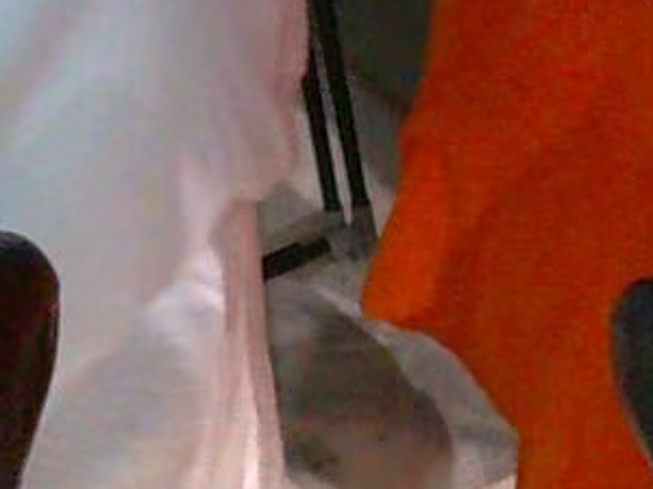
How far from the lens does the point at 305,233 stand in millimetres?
892

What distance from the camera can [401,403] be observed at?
811 millimetres

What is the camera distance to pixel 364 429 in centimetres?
79.1

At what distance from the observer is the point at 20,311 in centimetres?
8.4
